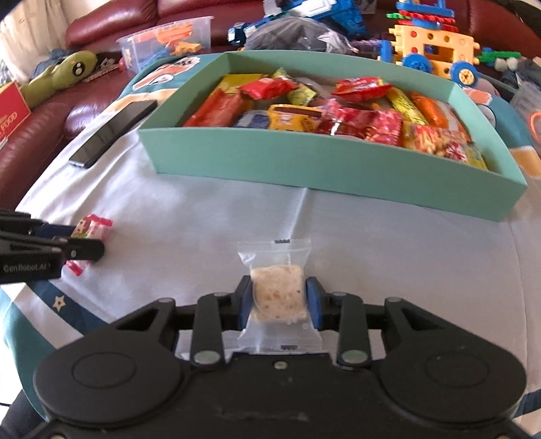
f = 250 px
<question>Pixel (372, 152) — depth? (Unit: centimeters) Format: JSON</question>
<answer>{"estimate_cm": 17.4}</answer>
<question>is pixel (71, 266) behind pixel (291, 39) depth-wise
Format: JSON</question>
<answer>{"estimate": false}</answer>
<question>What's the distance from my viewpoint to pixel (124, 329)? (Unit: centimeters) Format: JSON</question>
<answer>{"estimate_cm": 6.7}</answer>
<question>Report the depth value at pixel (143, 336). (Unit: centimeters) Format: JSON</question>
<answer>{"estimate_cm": 5.9}</answer>
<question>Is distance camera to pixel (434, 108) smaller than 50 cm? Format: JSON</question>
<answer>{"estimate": true}</answer>
